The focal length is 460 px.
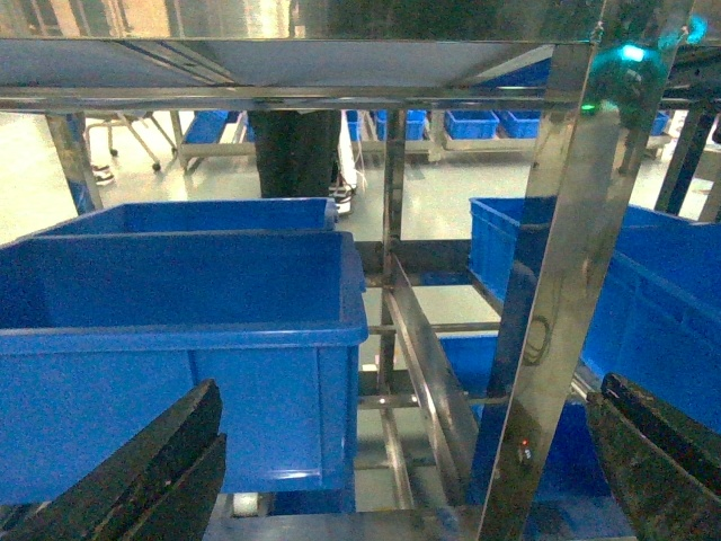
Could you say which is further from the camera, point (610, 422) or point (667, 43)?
point (667, 43)

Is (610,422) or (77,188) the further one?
(77,188)

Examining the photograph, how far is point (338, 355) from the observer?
1.196ft

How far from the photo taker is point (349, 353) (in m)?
0.37

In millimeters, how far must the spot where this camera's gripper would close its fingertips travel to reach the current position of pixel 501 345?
208

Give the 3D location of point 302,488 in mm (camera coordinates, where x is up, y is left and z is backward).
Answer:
(-185, 62, -408)

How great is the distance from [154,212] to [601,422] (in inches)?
39.98

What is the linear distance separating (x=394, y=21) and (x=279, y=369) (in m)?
0.27

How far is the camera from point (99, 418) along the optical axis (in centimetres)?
37.7

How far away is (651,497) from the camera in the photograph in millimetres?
81

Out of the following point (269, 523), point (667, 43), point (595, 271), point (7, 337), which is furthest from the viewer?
point (269, 523)

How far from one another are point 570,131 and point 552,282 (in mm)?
79

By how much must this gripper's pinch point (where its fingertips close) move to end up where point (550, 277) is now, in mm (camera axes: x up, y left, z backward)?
(25, -86, -142)

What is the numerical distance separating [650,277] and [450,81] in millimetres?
282

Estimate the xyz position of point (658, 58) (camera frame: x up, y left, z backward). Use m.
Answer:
(0.094, -0.120, -0.190)

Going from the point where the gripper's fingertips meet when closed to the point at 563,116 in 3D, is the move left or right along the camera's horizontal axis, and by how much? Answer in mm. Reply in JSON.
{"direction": "right", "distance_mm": 80}

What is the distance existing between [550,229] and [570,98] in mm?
62

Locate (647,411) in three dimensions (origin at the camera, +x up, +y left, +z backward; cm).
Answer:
(-2.4, -5.2, -8.5)

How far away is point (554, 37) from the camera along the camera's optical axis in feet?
0.60

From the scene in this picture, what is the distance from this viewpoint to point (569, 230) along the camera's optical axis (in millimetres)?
229

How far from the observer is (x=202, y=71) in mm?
341

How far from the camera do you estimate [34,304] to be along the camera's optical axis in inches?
25.43

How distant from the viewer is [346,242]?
0.61 metres

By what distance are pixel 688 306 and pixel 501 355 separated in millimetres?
239

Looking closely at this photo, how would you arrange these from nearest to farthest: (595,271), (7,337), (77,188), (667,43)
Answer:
(667,43), (595,271), (7,337), (77,188)

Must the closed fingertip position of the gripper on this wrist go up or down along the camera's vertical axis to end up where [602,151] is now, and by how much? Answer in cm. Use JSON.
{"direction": "up", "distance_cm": 8.3}

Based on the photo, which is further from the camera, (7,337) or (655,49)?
(7,337)
